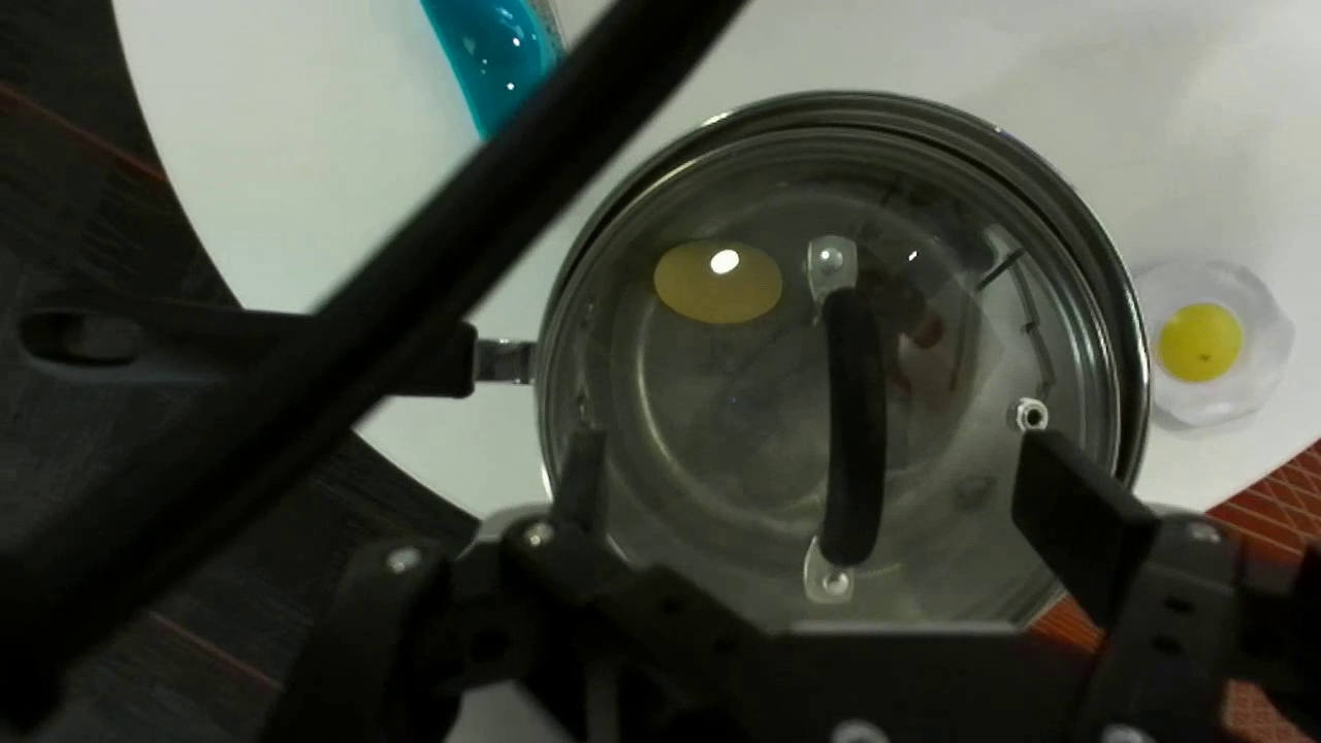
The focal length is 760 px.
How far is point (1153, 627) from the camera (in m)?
0.088
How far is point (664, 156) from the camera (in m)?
0.224
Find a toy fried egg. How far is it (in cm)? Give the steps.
Position in the image: (1202, 341)
Edges: (1208, 262), (1231, 419)
Size in the image = √((1231 - 1208)² + (419 - 262)²) = 159 px
Physical size ≈ 6.4 cm
Depth = focal length × physical size / size in the image = 760 × 6.4 / 159 = 30.6 cm
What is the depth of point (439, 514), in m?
1.130
